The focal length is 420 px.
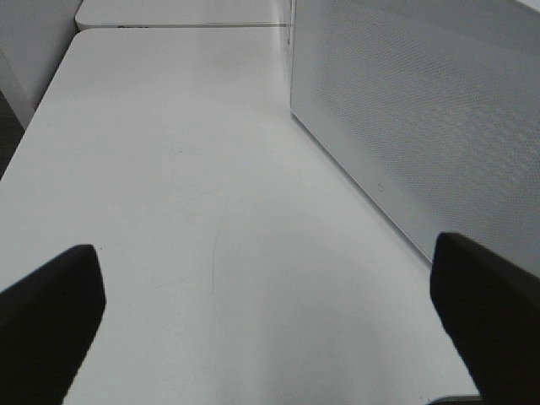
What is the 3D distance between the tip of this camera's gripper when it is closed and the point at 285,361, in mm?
251

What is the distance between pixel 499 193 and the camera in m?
0.300

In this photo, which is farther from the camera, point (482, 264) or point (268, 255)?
point (268, 255)

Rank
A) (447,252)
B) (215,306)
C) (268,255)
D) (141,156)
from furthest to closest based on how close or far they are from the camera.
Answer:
(141,156), (268,255), (215,306), (447,252)

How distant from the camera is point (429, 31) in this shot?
1.003ft

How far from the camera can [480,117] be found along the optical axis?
0.292m

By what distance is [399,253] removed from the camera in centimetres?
41.2

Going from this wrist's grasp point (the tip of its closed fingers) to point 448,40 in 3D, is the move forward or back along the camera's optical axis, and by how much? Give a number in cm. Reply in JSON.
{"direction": "forward", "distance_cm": 17.3}

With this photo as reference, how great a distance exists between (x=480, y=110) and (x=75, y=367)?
285 millimetres

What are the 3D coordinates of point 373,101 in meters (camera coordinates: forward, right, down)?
(0.390, 0.098, -0.077)

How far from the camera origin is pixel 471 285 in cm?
10.2

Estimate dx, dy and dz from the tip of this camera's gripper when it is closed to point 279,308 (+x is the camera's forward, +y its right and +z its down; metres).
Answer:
(0.255, 0.010, 0.080)

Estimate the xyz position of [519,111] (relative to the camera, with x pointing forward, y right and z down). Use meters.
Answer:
(0.264, 0.157, -0.045)

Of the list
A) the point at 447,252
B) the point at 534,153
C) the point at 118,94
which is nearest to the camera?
the point at 447,252

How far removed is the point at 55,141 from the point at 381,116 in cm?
39.9

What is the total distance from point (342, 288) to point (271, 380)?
104mm

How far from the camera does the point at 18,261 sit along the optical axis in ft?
1.353

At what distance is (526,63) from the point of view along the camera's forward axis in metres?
0.248

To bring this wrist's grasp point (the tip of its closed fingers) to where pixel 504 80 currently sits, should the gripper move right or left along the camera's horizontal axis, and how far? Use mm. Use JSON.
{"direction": "right", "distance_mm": 149}

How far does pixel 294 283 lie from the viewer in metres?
0.392

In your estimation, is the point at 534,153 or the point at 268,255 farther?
the point at 268,255

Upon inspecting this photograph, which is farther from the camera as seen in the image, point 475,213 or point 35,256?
point 35,256

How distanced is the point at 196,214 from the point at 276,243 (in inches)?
3.68

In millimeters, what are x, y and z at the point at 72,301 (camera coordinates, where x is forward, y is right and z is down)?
(105, -49, 29)

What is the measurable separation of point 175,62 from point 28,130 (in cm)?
22.6

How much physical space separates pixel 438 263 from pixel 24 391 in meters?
0.105

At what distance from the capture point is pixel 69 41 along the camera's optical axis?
27.72 inches
